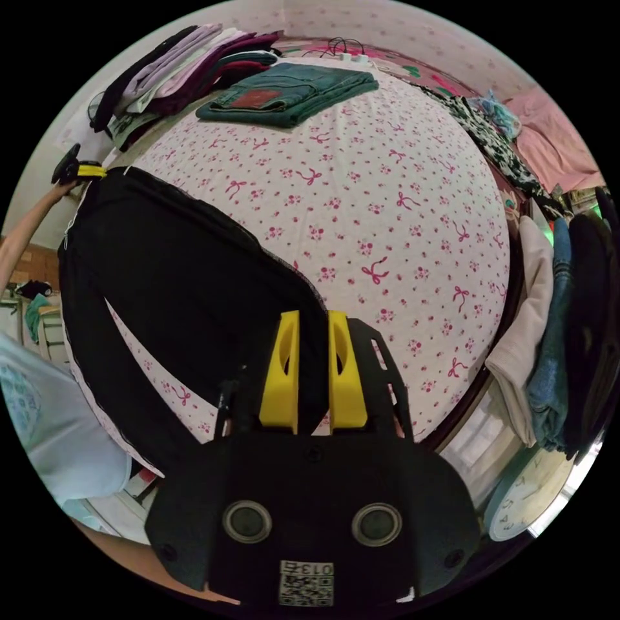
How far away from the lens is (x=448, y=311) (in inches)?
6.70

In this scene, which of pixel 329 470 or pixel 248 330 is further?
pixel 248 330

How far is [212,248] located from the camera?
17.8 centimetres

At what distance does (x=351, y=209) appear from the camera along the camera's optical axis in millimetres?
177

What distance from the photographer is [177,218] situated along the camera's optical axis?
18.0cm

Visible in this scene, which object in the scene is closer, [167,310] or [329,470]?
[329,470]

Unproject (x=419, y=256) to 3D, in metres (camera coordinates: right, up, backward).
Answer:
(0.120, 0.063, -0.173)

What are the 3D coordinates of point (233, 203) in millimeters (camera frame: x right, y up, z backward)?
(-94, 134, -184)

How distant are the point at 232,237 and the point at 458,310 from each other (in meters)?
0.27

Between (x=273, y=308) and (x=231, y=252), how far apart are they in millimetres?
77

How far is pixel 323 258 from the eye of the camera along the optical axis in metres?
0.18

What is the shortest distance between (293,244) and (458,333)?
21.3cm

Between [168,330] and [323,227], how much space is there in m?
0.22

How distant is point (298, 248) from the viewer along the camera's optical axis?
0.18m

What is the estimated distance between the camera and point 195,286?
177 millimetres

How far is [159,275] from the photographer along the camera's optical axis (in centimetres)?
18.0

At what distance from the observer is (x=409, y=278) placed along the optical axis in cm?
17.3

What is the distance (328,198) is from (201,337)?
20.9 cm

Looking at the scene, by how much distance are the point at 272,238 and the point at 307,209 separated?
0.05 m

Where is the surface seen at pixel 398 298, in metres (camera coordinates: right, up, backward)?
(0.091, 0.016, -0.173)
